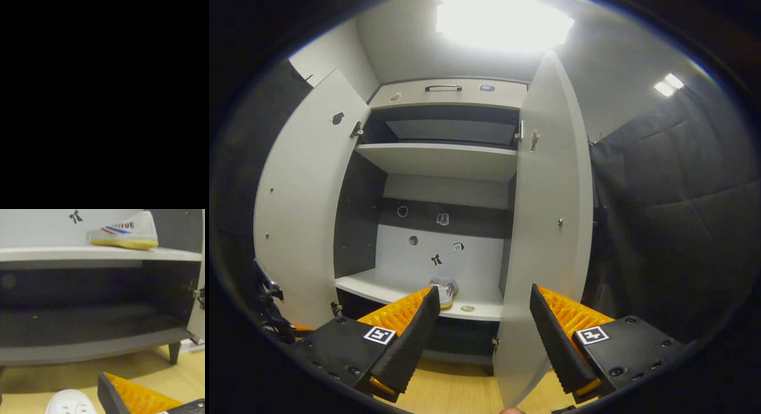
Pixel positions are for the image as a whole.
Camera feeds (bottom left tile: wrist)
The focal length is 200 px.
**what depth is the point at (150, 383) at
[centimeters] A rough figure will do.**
43 cm

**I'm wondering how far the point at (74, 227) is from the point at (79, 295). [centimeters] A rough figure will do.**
24 cm

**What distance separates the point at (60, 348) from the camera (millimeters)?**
353 mm

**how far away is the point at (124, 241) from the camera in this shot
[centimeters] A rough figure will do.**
34 cm

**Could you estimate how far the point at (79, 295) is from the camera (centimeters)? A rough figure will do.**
62 cm

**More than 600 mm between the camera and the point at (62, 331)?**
No

